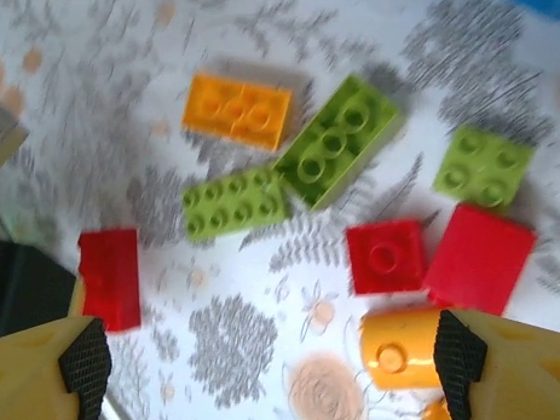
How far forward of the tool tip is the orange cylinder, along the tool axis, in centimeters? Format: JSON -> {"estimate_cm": 7.6}
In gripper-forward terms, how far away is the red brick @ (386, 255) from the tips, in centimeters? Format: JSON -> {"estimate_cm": 10.3}
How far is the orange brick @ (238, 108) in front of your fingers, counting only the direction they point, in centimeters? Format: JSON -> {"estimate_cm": 17.5}
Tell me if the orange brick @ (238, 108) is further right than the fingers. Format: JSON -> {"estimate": false}
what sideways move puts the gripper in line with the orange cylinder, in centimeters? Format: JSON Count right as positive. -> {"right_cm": 5.6}
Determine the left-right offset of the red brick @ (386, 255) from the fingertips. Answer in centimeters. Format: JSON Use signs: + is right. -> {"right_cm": 5.4}
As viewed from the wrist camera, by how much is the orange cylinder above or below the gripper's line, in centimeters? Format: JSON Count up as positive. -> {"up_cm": -8.6}
